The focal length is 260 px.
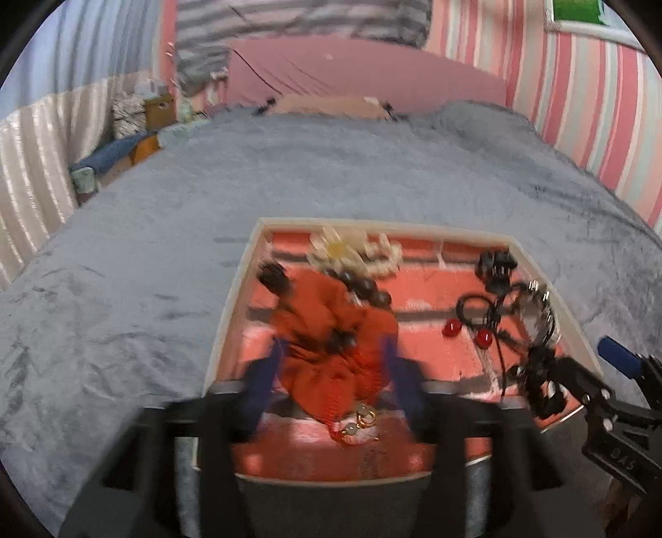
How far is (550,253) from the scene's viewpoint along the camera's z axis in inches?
13.28

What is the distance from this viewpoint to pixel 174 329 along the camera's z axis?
7.41 inches

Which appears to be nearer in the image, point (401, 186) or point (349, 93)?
point (401, 186)

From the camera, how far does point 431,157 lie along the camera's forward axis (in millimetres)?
671

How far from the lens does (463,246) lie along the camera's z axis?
291 millimetres

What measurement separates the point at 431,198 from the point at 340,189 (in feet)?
0.548

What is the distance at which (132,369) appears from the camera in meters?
0.150

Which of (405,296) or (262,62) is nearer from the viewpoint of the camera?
(405,296)

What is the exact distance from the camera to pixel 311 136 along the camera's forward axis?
717mm

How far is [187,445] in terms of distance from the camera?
12.1 centimetres

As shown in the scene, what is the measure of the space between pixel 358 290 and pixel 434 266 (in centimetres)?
11.2

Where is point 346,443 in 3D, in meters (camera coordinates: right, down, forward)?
(0.009, 0.109, 0.136)

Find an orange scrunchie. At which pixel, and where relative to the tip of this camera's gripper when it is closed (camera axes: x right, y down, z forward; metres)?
(327,327), offset (-0.003, -0.001, 0.020)

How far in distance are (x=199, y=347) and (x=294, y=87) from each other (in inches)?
66.73

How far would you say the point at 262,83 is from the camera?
50.82 inches

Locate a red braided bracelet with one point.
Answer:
(352, 418)

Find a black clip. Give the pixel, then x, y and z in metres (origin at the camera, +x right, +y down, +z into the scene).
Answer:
(497, 269), at (0.182, -0.002, 0.240)

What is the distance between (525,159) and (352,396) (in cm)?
94.8

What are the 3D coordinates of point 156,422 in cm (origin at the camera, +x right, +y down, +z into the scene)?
(-5.6, 4.8, 5.6)

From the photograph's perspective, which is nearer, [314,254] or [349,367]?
[349,367]

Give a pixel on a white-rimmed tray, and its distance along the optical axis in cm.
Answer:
(235, 291), 18.6 cm
